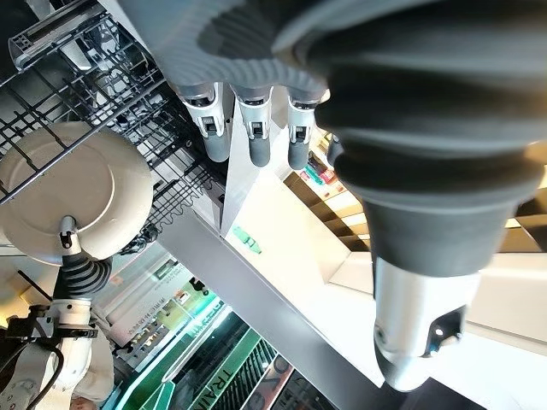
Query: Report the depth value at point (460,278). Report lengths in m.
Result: 0.077 meters
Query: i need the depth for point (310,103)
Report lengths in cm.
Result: 12.5 centimeters
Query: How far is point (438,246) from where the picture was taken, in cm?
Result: 7.0 centimeters
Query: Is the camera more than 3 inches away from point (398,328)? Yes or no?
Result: yes
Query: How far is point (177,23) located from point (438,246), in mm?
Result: 85 millimeters
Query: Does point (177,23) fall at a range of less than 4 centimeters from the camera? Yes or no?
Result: no
